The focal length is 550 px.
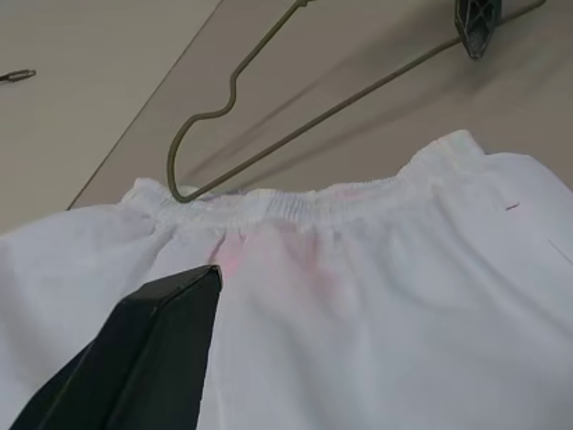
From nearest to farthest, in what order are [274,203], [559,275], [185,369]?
[185,369] → [559,275] → [274,203]

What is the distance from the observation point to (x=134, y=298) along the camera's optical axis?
3.30 inches

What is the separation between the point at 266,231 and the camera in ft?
1.107

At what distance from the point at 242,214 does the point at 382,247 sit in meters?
0.096

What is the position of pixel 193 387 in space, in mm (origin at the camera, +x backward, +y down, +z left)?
(-88, 27, 15)

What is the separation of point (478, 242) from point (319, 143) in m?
0.147

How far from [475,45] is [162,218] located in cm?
23.9

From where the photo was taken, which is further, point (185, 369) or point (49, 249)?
point (49, 249)

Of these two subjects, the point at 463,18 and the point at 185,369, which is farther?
the point at 463,18

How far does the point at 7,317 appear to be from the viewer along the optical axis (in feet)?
1.141

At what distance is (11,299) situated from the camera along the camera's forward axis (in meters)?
0.358

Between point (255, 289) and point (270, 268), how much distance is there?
0.016m

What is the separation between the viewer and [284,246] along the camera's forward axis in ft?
1.063

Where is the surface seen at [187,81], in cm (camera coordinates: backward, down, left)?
(-51.9, -12.0, 8.7)

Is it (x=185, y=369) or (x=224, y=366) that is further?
(x=224, y=366)

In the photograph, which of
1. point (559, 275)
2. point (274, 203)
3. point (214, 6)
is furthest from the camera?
point (214, 6)

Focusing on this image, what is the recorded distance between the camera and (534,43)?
1.336 ft

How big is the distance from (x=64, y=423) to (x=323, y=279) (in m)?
0.242

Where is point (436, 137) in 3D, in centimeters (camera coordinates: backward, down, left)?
(-36.3, -5.2, -9.9)

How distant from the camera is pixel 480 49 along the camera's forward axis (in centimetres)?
37.1

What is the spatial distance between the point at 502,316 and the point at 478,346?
0.020 metres

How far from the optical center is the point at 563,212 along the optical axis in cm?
27.4

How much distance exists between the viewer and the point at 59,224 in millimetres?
397
